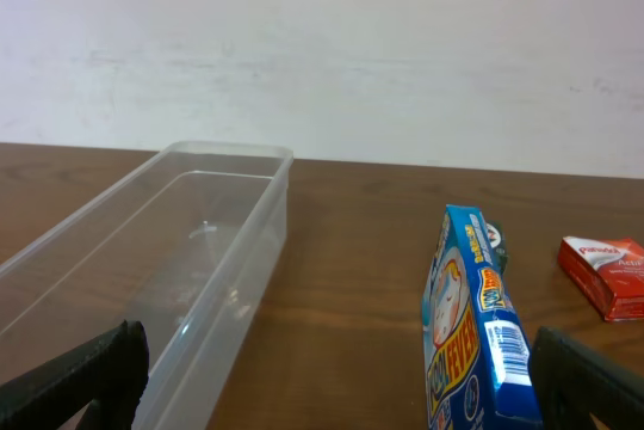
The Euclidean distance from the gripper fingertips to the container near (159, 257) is 33.3 cm.
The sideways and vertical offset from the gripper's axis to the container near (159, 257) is 17.7 cm left and 12.5 cm down.
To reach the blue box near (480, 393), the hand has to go right.
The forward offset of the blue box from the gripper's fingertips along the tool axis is 3.2 cm.
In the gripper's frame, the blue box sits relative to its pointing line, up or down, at 5.0 cm down.
